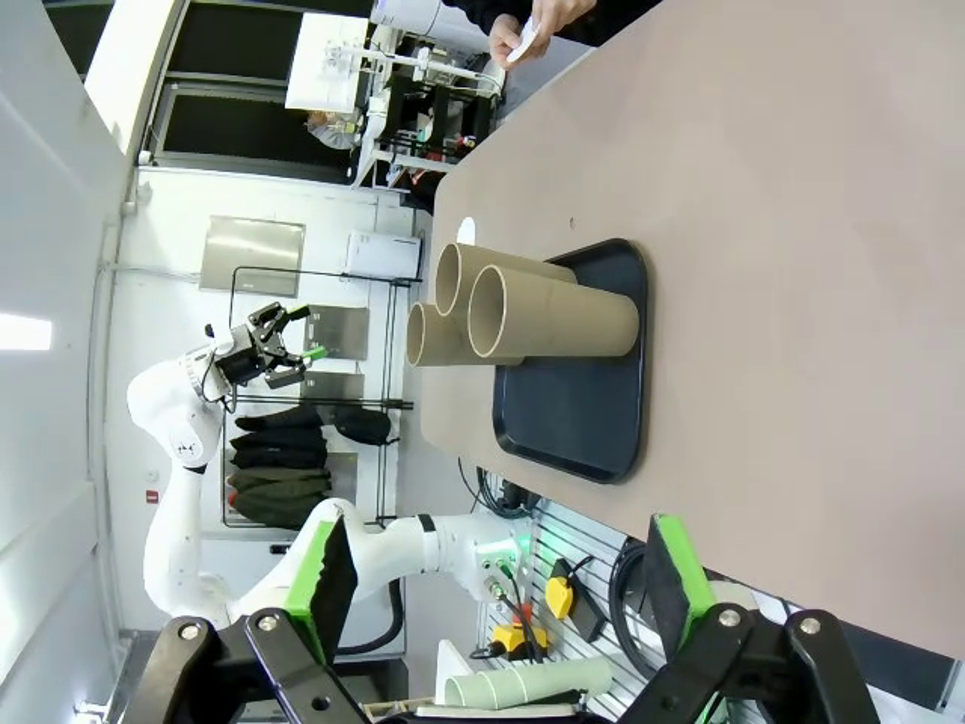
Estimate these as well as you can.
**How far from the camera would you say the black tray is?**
65.9 centimetres

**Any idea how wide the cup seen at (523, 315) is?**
7.1 centimetres

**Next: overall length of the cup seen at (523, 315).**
17.0 centimetres

